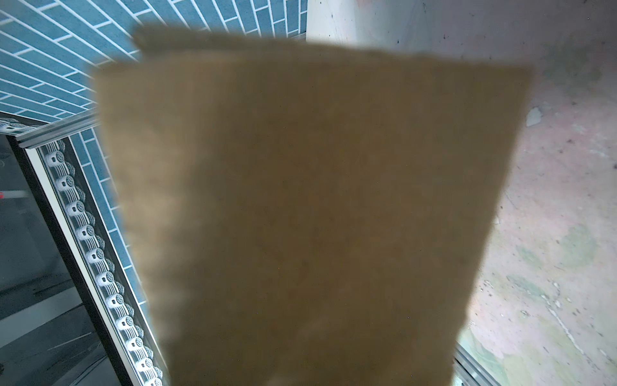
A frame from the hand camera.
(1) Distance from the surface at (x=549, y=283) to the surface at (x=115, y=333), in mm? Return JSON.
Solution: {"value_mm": 1122}
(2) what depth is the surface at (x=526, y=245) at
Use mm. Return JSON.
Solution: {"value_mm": 181}
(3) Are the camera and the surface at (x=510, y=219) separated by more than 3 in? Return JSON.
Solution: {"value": true}
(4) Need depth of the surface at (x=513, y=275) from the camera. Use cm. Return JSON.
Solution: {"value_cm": 20}
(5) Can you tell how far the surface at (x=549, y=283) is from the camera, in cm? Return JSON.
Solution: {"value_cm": 17}
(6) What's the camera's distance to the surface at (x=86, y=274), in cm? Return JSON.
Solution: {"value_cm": 73}
